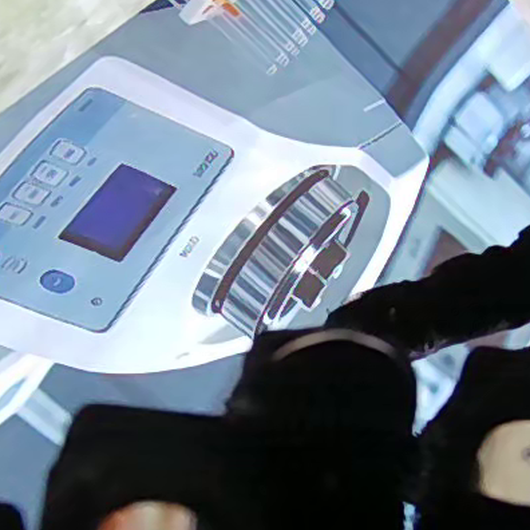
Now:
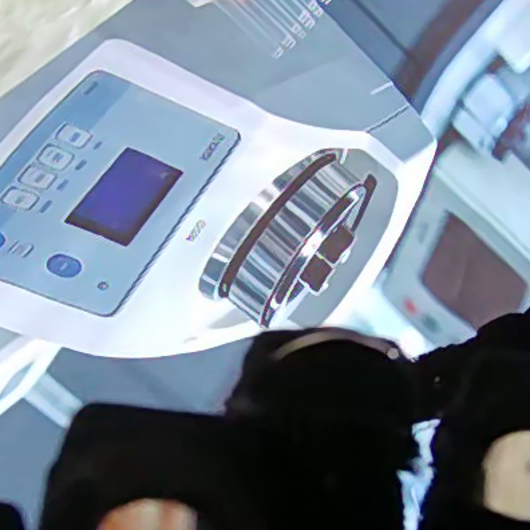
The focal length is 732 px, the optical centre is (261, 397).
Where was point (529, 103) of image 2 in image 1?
[519, 121]
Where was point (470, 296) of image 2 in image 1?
hidden
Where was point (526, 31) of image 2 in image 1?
[517, 50]
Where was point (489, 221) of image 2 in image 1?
[480, 237]
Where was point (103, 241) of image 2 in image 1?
[97, 257]
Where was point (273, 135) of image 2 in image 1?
[267, 152]
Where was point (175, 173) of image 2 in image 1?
[169, 189]
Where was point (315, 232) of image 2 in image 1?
[308, 247]
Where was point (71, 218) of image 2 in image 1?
[65, 234]
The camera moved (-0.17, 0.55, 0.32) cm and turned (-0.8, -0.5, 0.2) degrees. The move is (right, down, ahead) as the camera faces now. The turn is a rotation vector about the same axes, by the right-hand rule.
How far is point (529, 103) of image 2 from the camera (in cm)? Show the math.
Match in image 1: (519, 121)
Lens distortion: small
Without the rotation = (519, 121) rotated by (0.8, 0.5, -0.2) degrees = (527, 107)
Shift in y = 107 − 103 = 4 px, too small to triangulate
Depth by eye ≈ 119.4 cm
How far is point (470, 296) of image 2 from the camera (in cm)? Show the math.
Match in image 1: hidden, so can't triangulate
Depth by eye ≈ 98.6 cm
